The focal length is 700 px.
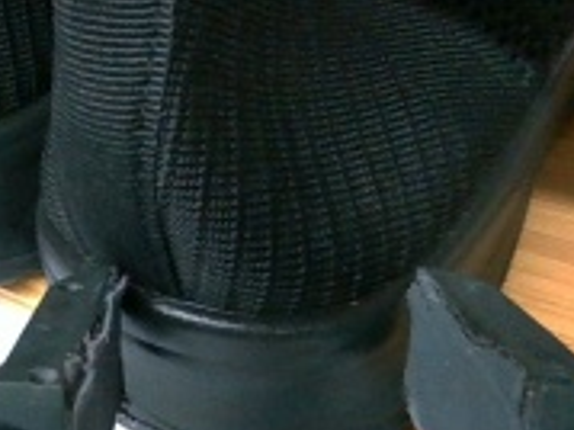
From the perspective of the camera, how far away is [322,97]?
10.8 cm

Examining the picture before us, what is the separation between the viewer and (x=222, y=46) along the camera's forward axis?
99mm

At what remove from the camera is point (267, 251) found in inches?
4.14

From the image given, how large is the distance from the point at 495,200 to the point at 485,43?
0.031 m

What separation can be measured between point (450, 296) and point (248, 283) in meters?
0.030

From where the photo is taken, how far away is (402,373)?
0.334 ft

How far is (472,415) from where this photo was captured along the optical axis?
82 millimetres

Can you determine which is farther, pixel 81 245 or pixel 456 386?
pixel 81 245

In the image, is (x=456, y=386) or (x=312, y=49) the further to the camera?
(x=312, y=49)

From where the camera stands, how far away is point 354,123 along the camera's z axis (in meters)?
0.111

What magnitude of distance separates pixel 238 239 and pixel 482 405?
4.2cm

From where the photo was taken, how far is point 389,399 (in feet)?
0.346

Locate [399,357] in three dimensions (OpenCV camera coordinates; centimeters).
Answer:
(1.6, 2.1, 10.1)

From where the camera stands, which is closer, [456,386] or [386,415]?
[456,386]

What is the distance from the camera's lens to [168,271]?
106 mm

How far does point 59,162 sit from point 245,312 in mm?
40

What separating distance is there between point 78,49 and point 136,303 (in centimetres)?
3.8

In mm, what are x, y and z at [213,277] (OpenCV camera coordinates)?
(-11, 10, 106)

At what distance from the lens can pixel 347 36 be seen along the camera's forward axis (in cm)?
11.2

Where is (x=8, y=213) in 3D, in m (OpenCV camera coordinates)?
(-0.065, 0.000, 0.156)

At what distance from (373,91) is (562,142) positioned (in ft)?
0.316
